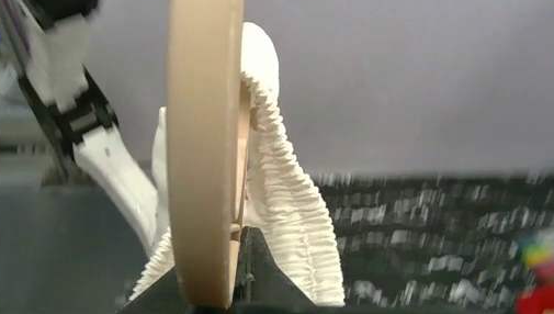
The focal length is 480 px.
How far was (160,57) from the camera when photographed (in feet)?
2.548

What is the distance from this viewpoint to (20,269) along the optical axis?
0.738m

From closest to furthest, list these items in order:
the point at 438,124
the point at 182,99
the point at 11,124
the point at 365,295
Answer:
the point at 182,99, the point at 365,295, the point at 438,124, the point at 11,124

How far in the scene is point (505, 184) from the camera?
2.939 ft

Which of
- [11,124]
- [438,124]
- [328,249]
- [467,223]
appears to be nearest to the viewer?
[328,249]

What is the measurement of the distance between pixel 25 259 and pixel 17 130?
1.096ft

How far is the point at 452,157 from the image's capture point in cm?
92.2

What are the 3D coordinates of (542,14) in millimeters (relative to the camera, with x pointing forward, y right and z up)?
(754, 407, 217)

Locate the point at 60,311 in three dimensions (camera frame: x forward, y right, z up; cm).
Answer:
(68.3, -32.3, -23.0)

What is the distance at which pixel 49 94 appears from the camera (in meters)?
0.598

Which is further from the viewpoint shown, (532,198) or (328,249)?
(532,198)

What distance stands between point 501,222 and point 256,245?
0.814m

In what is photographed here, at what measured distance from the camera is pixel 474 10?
0.746 m

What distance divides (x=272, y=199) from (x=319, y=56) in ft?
2.098

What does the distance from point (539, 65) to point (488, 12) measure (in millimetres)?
145

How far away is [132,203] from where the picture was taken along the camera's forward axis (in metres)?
0.609

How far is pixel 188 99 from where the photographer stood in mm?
61

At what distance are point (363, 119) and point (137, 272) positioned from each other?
1.555ft

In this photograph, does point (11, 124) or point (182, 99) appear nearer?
point (182, 99)

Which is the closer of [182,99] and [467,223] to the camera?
[182,99]

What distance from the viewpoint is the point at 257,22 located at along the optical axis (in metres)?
0.746

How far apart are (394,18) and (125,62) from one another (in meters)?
0.434

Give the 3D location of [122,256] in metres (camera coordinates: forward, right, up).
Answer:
(0.751, -0.251, -0.161)
